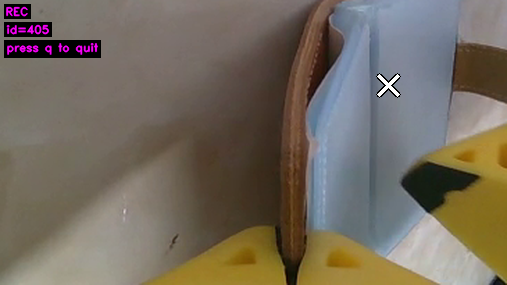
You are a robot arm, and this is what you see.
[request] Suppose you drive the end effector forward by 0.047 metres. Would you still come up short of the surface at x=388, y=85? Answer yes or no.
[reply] yes
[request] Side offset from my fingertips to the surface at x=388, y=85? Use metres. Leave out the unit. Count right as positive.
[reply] +0.027
